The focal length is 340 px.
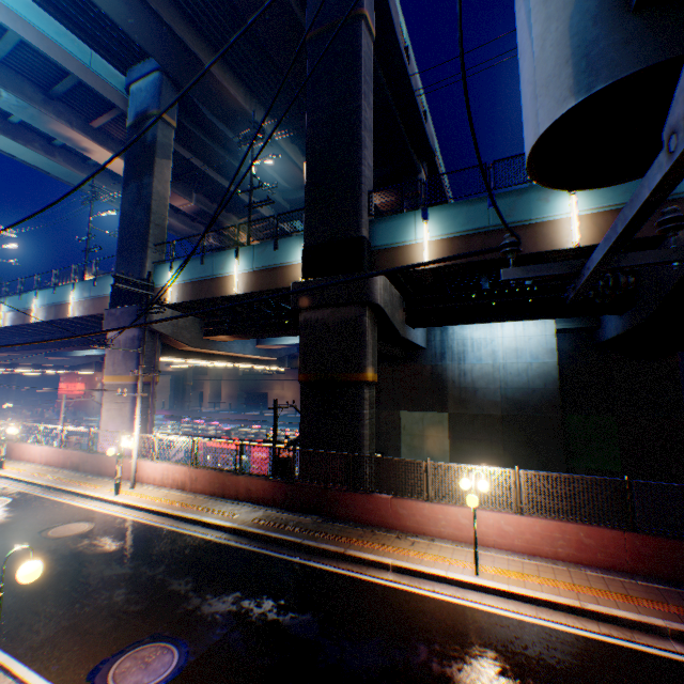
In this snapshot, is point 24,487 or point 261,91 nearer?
point 24,487

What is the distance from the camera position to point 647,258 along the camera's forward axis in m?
2.18

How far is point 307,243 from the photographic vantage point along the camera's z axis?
15648 millimetres

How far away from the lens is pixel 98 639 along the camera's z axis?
21.2 feet

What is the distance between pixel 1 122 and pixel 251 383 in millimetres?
50465

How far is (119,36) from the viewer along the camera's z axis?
21219mm

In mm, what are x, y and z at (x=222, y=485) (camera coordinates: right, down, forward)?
(-4867, 5871, 13969)

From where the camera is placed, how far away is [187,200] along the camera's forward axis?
1358 inches

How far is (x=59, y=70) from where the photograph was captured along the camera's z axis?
22219 millimetres

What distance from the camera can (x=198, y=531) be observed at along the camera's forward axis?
1124 cm

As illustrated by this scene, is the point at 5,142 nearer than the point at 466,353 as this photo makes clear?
No

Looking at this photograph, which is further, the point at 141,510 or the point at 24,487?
the point at 24,487

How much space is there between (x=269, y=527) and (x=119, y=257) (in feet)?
63.8

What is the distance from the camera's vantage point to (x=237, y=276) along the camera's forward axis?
59.2ft

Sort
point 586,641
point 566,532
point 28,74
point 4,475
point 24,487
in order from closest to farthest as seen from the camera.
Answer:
point 586,641, point 566,532, point 24,487, point 4,475, point 28,74

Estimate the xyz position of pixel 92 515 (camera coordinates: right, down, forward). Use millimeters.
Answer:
(-9172, 6383, 12570)

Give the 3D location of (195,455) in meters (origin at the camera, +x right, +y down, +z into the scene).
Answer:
(-6.35, 4.92, 14.77)

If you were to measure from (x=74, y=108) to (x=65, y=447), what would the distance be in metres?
24.2

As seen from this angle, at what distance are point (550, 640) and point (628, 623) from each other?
1801 millimetres

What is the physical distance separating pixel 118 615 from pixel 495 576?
8468 mm

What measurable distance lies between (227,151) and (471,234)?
24.0m

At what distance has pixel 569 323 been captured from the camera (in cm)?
1909

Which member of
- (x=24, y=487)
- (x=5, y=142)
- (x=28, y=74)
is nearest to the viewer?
(x=24, y=487)
